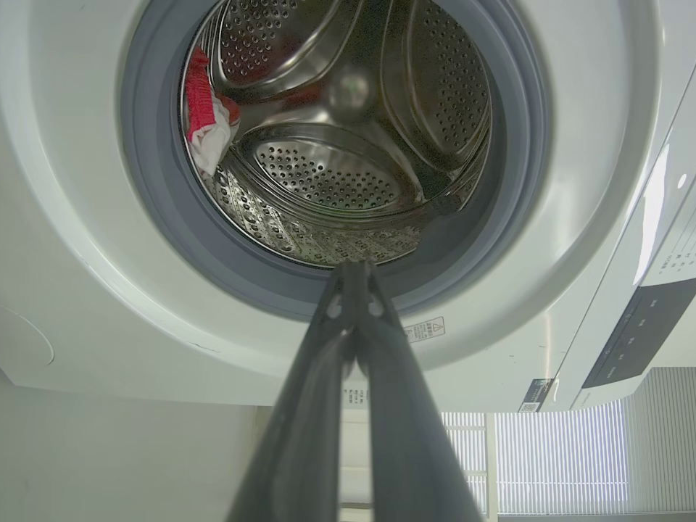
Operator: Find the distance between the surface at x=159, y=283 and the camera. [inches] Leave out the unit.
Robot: 15.1
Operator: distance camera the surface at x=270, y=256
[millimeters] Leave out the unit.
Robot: 422
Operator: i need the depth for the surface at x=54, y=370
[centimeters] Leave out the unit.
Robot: 45.9
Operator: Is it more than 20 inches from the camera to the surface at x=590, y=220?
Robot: Nope
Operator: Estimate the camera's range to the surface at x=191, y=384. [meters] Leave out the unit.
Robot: 0.449
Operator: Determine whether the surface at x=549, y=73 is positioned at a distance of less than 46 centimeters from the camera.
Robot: Yep
